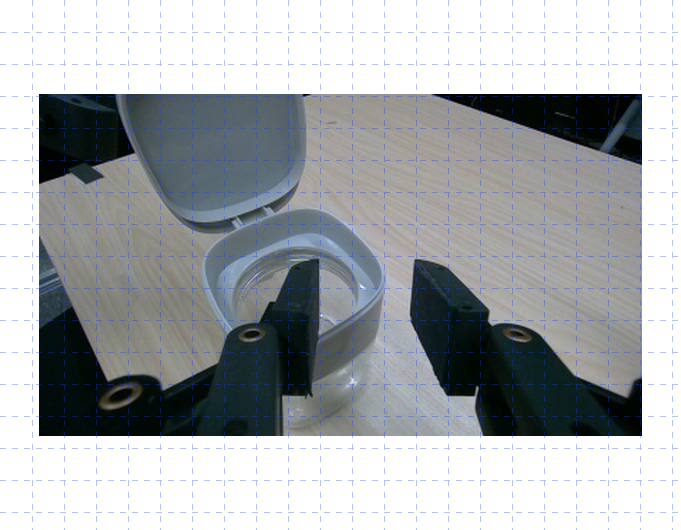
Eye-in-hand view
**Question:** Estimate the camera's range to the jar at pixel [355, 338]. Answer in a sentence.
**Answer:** The distance from the camera to the jar at pixel [355, 338] is 0.132m.

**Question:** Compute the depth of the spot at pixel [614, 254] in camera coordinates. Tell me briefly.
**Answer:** The depth of the spot at pixel [614, 254] is 0.293m.

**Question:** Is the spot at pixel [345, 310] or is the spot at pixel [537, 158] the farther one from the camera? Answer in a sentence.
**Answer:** Between the spot at pixel [345, 310] and the spot at pixel [537, 158], the one lying at greater depth is the spot at pixel [537, 158].

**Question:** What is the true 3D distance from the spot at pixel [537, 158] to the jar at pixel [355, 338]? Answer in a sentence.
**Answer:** Measured in 3D, the distance from the spot at pixel [537, 158] to the jar at pixel [355, 338] is 0.416m.

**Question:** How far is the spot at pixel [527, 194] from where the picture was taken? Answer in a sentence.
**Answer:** The camera is separated from the spot at pixel [527, 194] by 0.355m.

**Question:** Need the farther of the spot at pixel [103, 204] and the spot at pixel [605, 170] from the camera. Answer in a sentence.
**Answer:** Depth comparison of the spot at pixel [103, 204] and the spot at pixel [605, 170]: the farther is the spot at pixel [605, 170].

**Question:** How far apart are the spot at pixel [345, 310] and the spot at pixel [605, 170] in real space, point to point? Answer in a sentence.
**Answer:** The distance from the spot at pixel [345, 310] to the spot at pixel [605, 170] is 0.399m.

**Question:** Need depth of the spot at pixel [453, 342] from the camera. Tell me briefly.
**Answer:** The spot at pixel [453, 342] sits 0.069m from the camera.

